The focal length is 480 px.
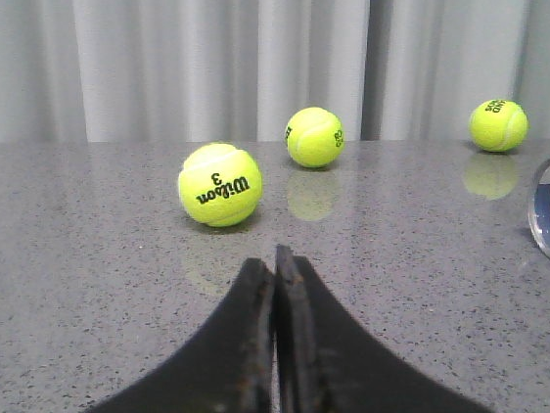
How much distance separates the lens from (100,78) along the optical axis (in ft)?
2.038

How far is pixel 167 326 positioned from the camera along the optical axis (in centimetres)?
27.5

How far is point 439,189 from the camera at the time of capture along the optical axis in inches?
19.12

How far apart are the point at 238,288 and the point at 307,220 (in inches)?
12.20

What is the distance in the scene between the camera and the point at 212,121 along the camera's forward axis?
2.163ft

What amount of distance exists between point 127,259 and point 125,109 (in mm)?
363

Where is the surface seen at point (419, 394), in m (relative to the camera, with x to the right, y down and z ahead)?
(0.019, 0.025, 0.065)

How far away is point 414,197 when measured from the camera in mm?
465

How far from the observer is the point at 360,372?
0.071 meters

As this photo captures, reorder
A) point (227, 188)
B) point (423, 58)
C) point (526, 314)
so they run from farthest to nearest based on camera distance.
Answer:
point (423, 58), point (227, 188), point (526, 314)

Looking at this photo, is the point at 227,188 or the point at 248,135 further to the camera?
the point at 248,135

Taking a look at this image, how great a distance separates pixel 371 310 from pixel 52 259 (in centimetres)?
22.4

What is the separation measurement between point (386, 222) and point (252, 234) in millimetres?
115

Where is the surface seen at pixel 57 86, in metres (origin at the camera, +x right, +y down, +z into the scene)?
(-0.293, -0.162, 0.641)

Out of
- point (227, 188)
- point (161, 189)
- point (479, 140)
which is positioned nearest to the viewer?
point (227, 188)

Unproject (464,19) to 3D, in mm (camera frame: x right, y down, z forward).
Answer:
(256, -254, 642)

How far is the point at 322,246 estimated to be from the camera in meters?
0.368

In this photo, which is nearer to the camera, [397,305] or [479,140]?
[397,305]

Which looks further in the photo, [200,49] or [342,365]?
[200,49]

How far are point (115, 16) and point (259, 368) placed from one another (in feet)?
2.053

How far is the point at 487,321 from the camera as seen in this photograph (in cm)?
28.1

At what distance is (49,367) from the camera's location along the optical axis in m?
0.244

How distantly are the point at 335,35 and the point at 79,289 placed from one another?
47.5cm
